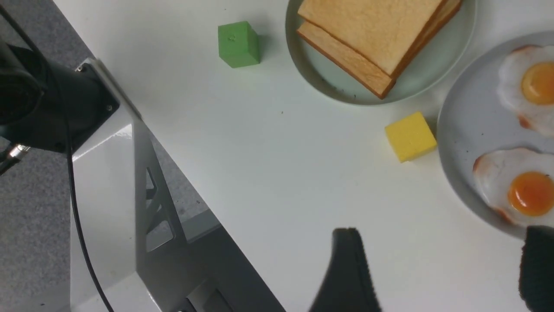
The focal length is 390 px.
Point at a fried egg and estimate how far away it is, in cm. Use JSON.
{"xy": [512, 171], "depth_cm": 35.0}
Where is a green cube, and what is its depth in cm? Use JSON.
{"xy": [239, 49], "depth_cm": 41.7}
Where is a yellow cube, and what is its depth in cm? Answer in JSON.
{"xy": [412, 141], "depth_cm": 35.3}
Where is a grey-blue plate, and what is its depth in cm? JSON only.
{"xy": [479, 129], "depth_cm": 36.8}
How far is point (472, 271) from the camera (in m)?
0.357
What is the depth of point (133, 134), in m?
0.481
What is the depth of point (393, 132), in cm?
35.9
